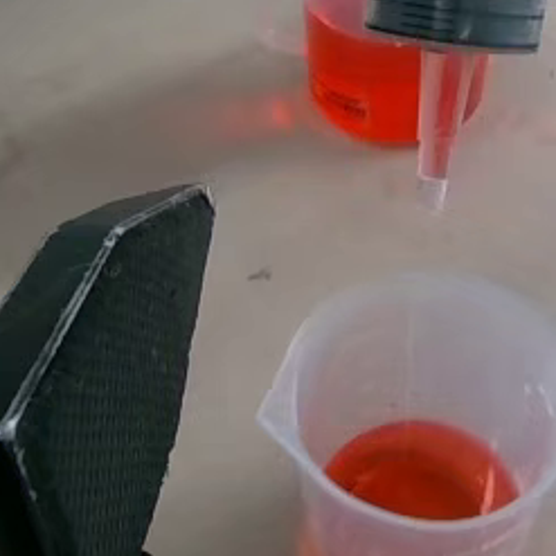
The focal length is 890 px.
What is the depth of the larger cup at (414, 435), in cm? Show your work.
True size ≈ 7.8 cm
Endpoints: (286, 359), (537, 509)
Size in the image = √((537 - 286)² + (509 - 359)²) = 292 px
Depth = focal length × true size / size in the image = 890 × 7.8 / 292 = 23.8 cm
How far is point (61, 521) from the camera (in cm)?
6.4
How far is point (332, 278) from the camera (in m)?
0.33
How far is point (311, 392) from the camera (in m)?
0.25
